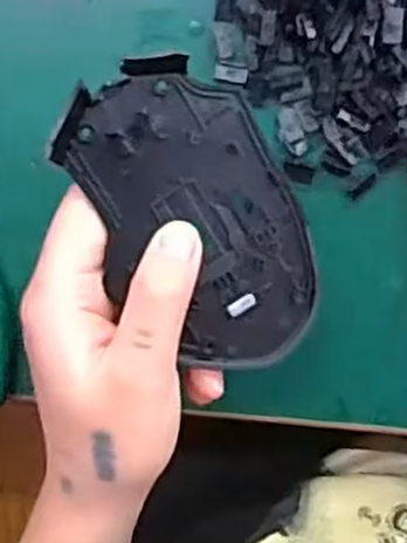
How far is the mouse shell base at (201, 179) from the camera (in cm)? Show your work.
Opposite edges: (122, 60), (274, 363)
Actual span ≈ 12.2 cm
Apparent span = √((274 - 122)² + (363 - 60)²) = 339 px
Focal length ≈ 840 px
Distance = focal length · actual span / apparent span = 840 · 12.2 / 339 = 30.2 cm
